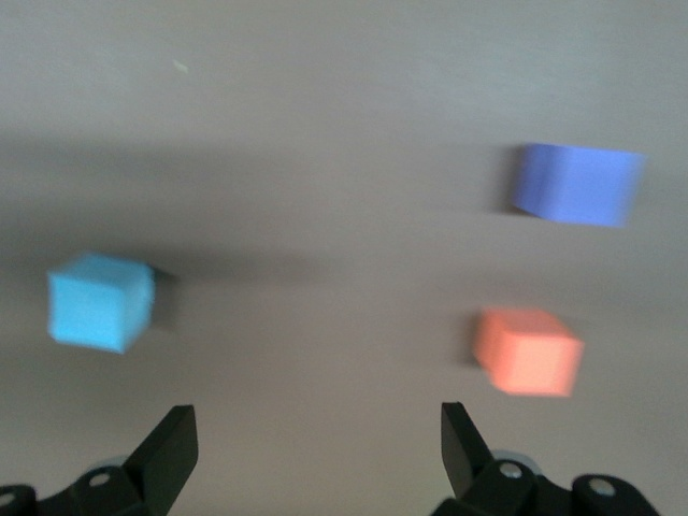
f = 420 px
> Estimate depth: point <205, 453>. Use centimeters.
49.2
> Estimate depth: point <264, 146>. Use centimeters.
37.9
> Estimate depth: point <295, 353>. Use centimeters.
45.1
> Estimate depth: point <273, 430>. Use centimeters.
48.5
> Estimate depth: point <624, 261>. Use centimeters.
42.0
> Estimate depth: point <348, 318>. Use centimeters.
43.8
